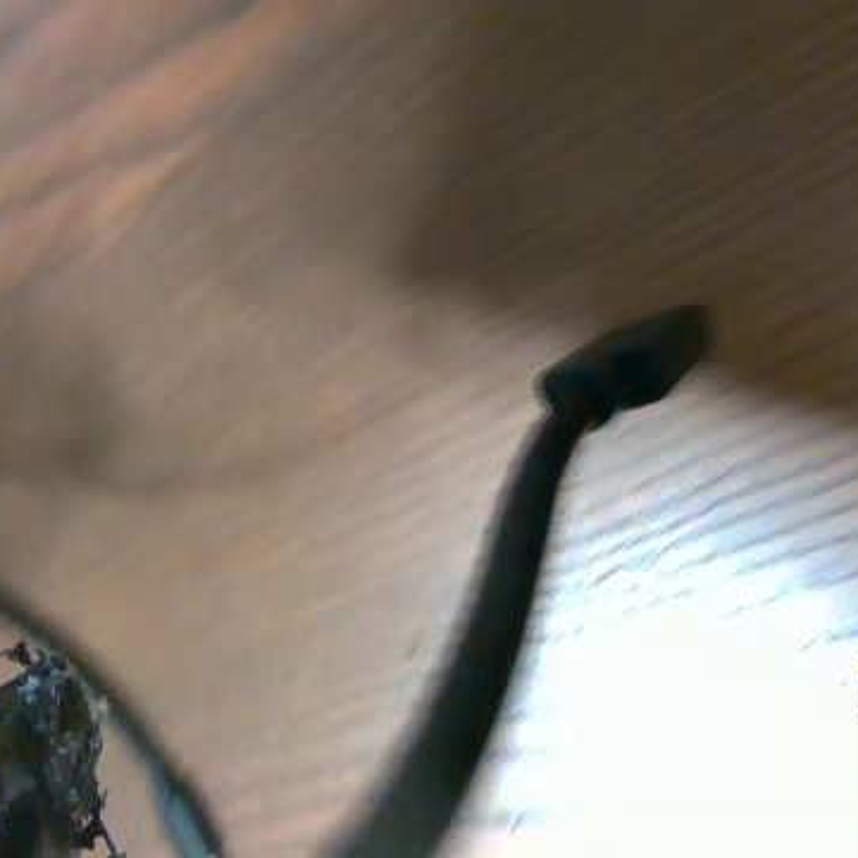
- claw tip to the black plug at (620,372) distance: 8.6 cm
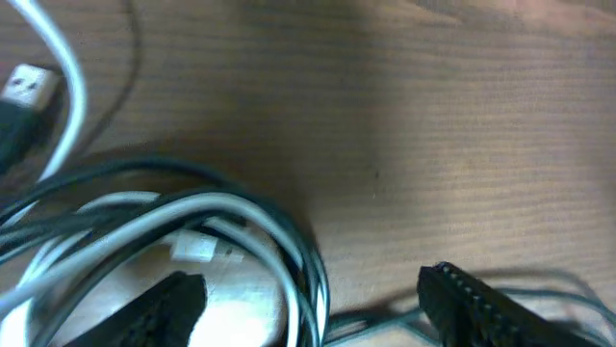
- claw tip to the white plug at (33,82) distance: 11.0 cm
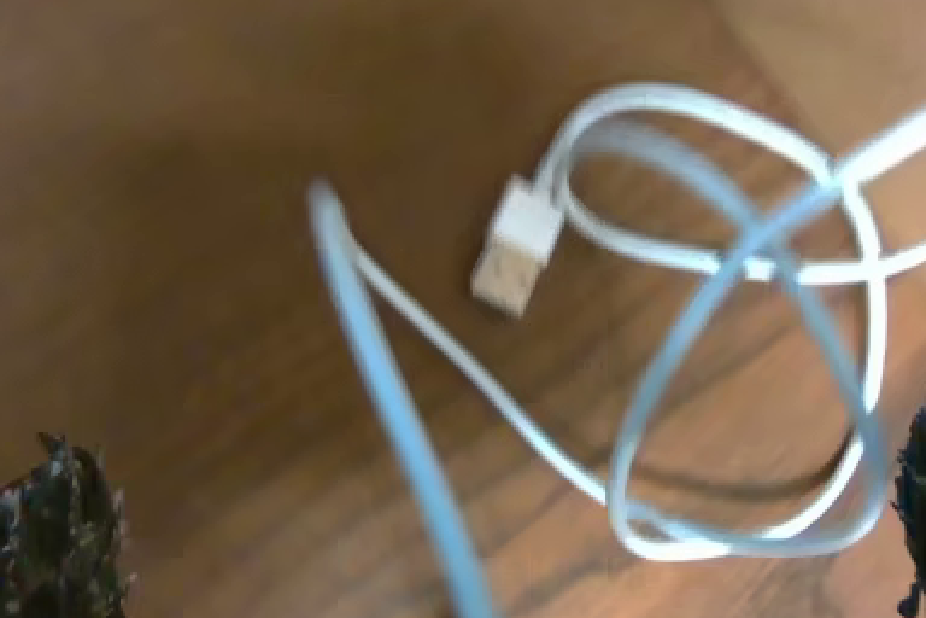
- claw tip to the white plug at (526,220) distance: 7.9 cm
